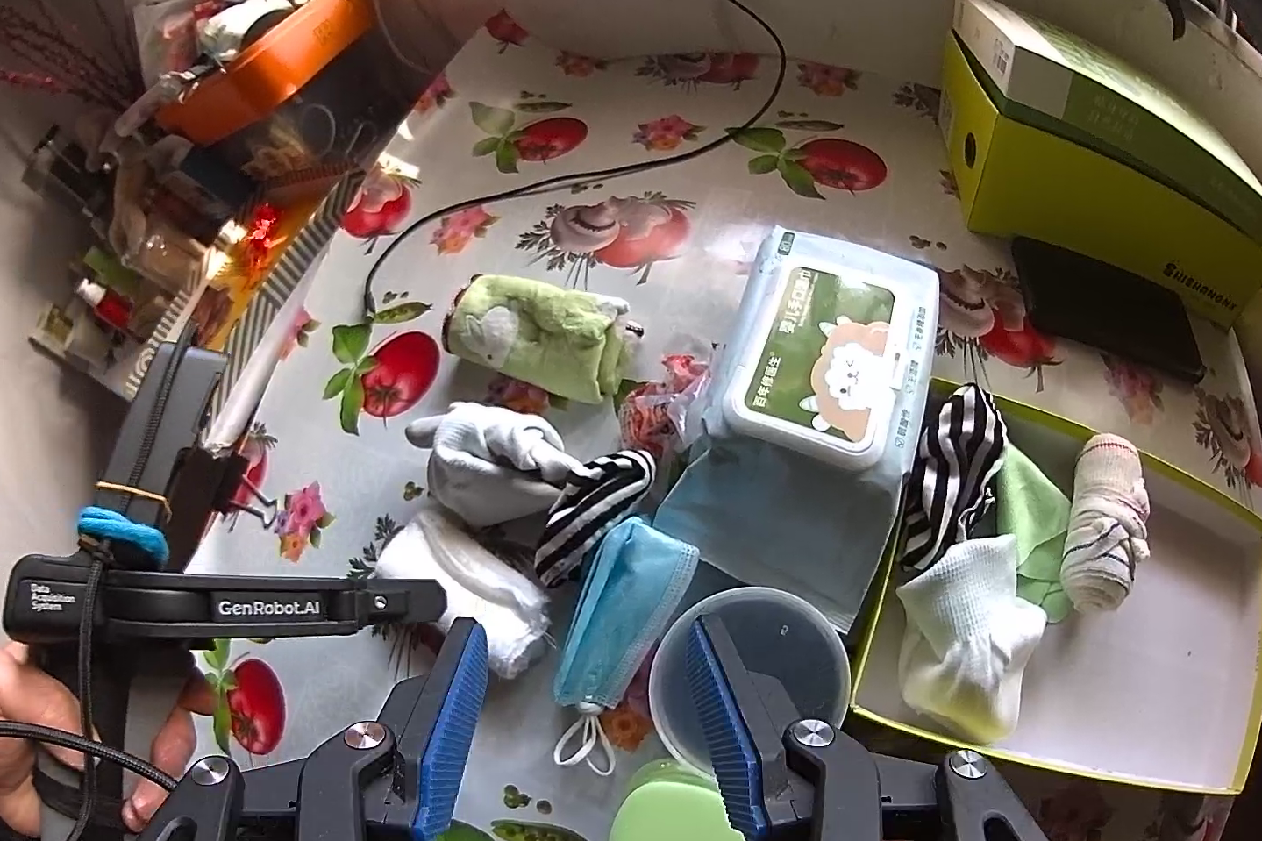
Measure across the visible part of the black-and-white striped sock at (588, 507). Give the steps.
Physical span ≈ 7.1 cm
Edges: (535, 563), (642, 451)
Span in pixels = √((642 − 535)² + (563 − 451)²) = 155 px
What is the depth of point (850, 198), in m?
0.294
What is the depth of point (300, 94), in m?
0.398
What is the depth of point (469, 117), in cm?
41.2
